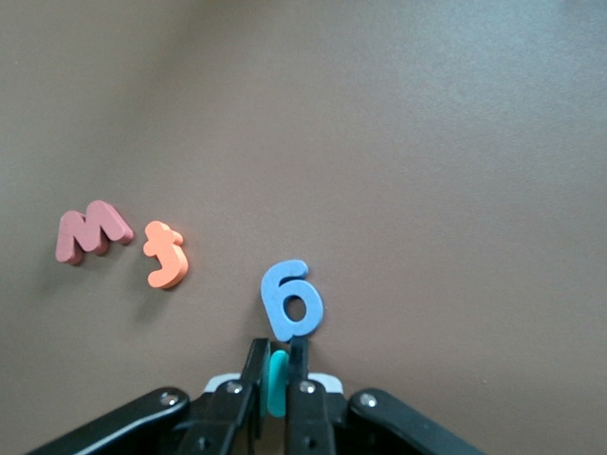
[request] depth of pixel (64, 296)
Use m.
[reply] Roughly 0.177 meters from the viewpoint.
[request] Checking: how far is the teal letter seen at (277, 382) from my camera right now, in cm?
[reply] 15.0 centimeters.
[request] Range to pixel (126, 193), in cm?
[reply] Its depth is about 18.5 centimeters.
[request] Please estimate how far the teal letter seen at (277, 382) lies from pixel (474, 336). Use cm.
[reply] Approximately 8.6 centimeters.
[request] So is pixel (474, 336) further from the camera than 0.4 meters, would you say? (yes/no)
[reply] no
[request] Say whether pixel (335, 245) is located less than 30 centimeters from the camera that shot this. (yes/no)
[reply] yes
